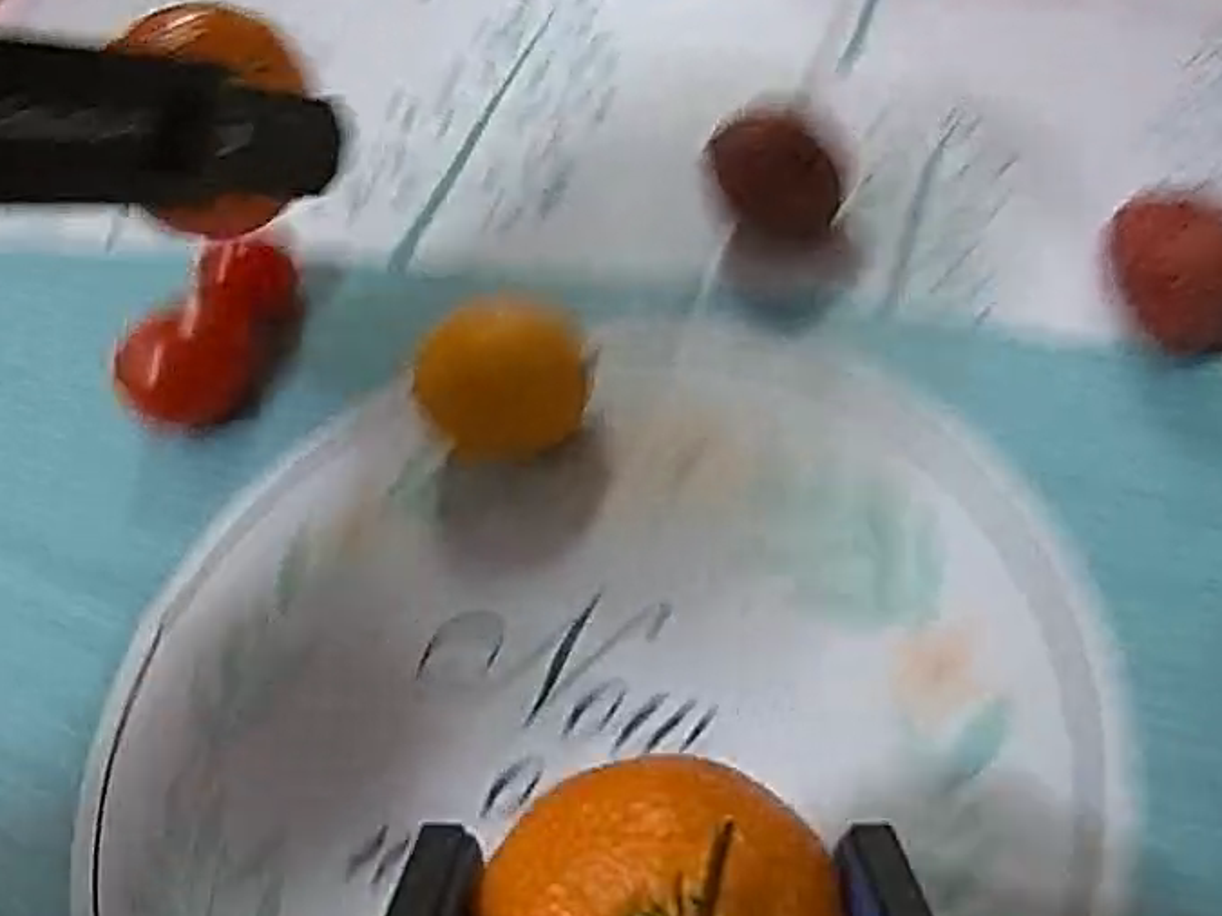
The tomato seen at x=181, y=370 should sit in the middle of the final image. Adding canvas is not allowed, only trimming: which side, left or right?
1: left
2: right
2
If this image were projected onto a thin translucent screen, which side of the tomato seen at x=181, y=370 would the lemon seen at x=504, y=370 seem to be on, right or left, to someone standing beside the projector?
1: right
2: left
1
